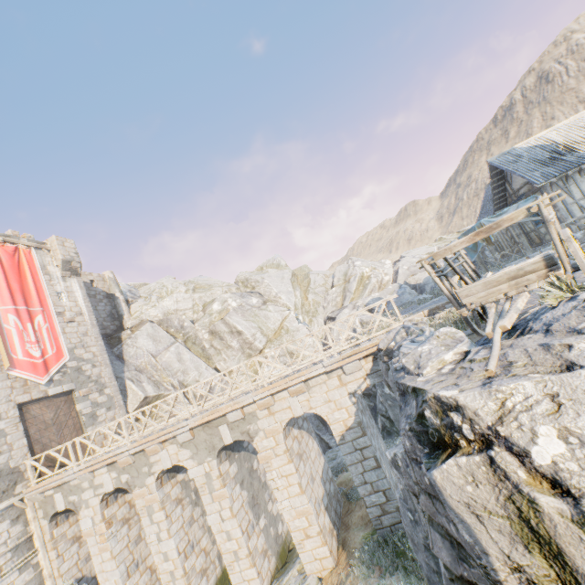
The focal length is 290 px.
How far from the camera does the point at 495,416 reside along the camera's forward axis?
236 centimetres

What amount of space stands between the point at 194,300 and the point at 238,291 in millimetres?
5542

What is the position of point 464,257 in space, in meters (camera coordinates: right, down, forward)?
(3.53, -0.72, 5.99)

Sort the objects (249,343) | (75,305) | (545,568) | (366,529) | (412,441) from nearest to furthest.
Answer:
(545,568) → (412,441) → (366,529) → (75,305) → (249,343)

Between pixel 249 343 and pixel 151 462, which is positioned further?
pixel 249 343

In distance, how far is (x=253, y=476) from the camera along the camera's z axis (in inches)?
535

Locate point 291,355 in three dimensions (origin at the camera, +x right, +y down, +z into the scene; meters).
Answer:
(-0.13, 6.09, 28.45)

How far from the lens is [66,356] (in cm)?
1792

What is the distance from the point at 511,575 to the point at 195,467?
39.1 ft

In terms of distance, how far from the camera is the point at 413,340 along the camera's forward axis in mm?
6992

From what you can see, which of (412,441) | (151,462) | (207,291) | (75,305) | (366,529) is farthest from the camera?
(207,291)

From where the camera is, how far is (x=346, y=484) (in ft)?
50.4

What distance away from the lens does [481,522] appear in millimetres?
2486

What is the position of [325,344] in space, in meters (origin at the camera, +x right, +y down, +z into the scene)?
(3.30, 5.10, 28.89)

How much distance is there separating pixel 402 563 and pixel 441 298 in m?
12.8

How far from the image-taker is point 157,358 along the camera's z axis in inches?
990

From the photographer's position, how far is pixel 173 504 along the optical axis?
1259 cm

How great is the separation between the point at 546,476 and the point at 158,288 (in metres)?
34.7

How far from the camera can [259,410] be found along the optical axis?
11.3 meters

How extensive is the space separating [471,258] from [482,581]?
19166mm

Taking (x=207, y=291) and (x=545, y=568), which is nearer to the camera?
(x=545, y=568)

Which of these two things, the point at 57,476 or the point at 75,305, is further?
the point at 75,305

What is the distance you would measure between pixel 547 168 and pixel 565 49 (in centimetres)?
9972
